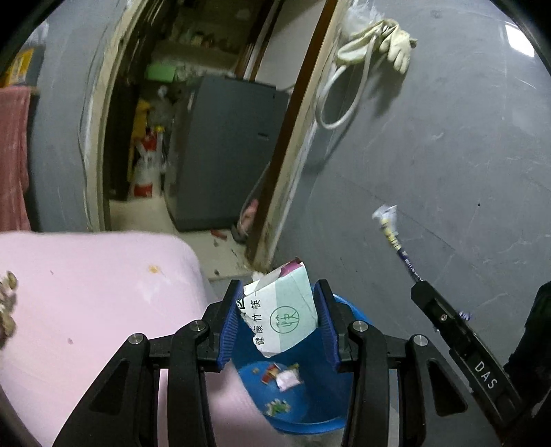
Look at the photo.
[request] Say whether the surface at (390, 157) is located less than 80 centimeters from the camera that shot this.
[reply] Yep.
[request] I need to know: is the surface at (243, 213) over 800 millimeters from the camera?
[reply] Yep.
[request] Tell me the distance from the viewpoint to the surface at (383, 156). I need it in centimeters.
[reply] Roughly 59.4 centimeters.
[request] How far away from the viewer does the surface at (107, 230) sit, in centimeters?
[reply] Roughly 59.4 centimeters.
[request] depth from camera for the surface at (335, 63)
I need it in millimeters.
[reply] Roughly 511 millimeters.
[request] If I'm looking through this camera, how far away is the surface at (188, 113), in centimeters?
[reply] Roughly 82.5 centimeters.
